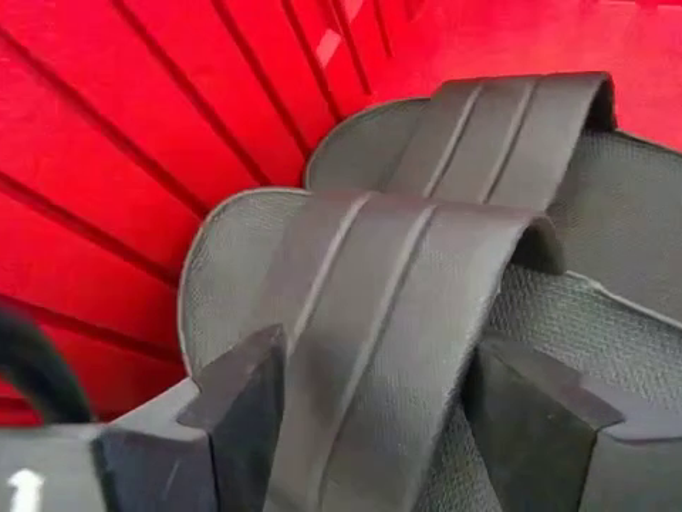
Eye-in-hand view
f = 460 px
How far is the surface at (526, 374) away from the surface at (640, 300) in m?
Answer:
~0.141 m
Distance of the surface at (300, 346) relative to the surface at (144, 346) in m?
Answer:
~0.114 m
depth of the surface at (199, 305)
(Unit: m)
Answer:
~0.168 m
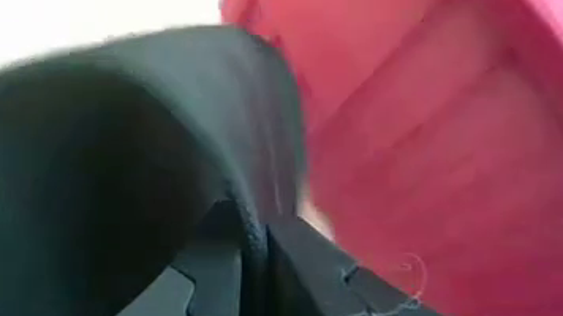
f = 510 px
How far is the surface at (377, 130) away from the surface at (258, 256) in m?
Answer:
~0.185 m
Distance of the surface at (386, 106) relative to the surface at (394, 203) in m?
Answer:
~0.051 m
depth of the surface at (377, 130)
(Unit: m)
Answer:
~0.263 m
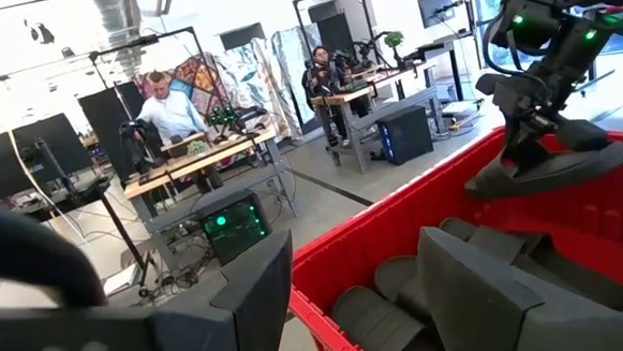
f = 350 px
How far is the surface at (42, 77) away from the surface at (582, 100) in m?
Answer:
~5.563 m
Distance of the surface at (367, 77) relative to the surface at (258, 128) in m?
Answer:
~1.274 m
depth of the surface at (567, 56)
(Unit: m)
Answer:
~0.425 m
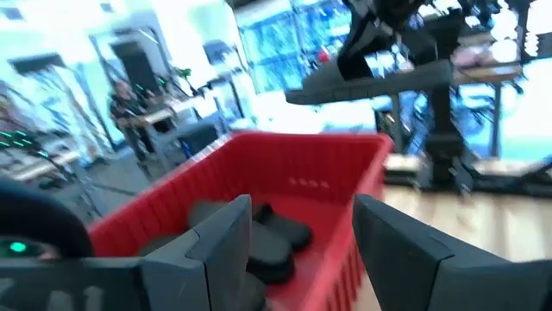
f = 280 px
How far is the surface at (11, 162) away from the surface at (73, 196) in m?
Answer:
~0.606 m
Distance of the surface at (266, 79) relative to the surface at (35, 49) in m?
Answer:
~3.581 m
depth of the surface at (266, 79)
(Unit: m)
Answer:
~5.588 m
